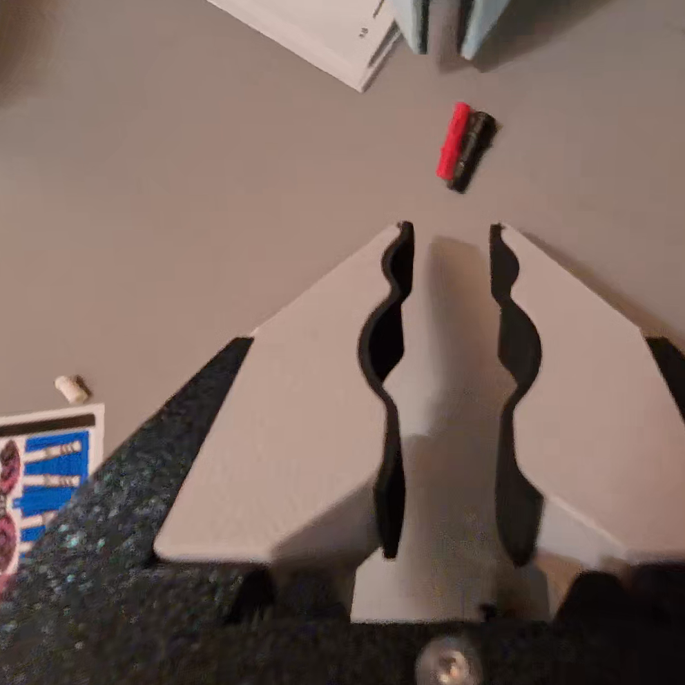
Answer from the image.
depth to pixel (345, 302): 11 cm
pixel (537, 160) distance from lens: 15 cm
pixel (229, 109) compared to pixel (416, 463), nearer: pixel (416, 463)
